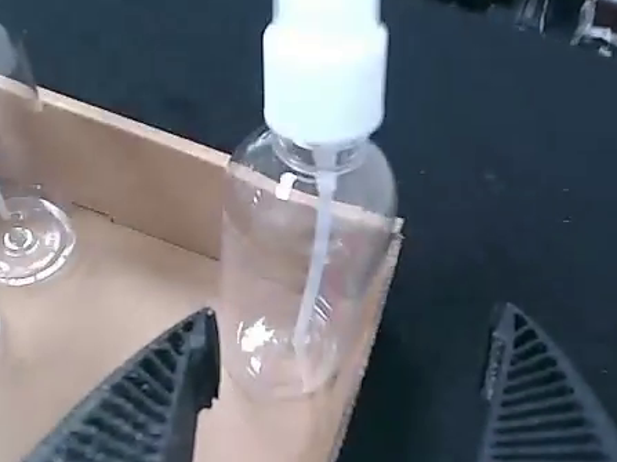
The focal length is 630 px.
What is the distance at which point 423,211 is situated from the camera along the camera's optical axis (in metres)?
0.258

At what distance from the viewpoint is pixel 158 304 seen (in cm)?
21.8

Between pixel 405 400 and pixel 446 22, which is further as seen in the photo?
pixel 446 22

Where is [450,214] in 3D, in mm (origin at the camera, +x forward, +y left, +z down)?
(259, -58, -7)

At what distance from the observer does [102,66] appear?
0.285 meters

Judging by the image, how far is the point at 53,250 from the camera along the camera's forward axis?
21.8 centimetres

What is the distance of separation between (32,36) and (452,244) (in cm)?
21.3

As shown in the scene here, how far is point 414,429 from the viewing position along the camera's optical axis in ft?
0.669

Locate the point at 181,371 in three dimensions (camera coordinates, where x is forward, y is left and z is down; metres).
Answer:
(0.108, 0.022, 0.025)

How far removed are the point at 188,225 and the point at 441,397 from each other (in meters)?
0.105

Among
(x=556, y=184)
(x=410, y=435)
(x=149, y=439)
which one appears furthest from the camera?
(x=556, y=184)

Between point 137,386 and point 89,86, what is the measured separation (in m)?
0.207

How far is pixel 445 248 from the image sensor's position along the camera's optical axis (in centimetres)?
24.8

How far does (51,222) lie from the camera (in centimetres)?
21.9

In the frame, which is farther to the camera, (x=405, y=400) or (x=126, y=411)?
(x=405, y=400)

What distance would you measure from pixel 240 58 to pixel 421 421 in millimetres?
188

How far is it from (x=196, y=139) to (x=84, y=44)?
78 millimetres

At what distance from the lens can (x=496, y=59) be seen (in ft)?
1.055

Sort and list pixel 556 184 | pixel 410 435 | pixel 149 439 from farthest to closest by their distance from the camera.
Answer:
pixel 556 184
pixel 410 435
pixel 149 439

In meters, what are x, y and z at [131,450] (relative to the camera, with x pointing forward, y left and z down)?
(0.092, 0.026, 0.033)

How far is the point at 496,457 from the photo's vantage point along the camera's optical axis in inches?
3.50

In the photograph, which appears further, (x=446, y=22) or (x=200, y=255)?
(x=446, y=22)

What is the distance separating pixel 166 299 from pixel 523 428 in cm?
15.0
